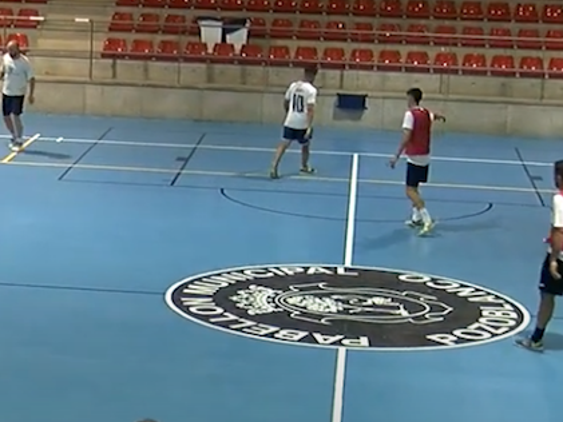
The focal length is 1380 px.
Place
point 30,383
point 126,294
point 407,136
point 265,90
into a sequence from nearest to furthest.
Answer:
point 30,383
point 126,294
point 407,136
point 265,90

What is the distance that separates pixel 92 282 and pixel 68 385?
3.28 m

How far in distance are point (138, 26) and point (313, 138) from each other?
566cm

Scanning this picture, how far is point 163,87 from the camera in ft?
88.0

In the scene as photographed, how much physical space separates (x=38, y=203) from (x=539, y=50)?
45.8 ft

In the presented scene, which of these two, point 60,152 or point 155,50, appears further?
point 155,50

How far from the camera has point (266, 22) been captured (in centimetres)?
2914

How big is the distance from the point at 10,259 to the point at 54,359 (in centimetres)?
361

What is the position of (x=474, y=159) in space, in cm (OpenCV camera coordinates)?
(316, -86, 2318)

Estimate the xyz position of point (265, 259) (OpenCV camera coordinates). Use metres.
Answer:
(-0.18, 0.53, 15.06)

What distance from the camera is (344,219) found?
17539 millimetres

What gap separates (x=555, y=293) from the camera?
12008 millimetres

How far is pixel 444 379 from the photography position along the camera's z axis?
1119 centimetres

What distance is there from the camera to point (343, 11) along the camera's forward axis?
2956cm

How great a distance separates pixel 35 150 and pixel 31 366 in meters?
11.4

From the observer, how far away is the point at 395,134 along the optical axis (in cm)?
2617

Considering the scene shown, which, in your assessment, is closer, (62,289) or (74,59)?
(62,289)

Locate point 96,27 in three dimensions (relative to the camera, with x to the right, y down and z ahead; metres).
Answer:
(-3.90, -3.90, 28.93)

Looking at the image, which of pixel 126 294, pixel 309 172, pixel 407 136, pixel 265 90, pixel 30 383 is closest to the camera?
pixel 30 383

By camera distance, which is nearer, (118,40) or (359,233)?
(359,233)

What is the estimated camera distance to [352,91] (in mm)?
26946

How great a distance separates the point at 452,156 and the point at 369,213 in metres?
5.61

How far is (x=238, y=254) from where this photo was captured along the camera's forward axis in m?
15.3
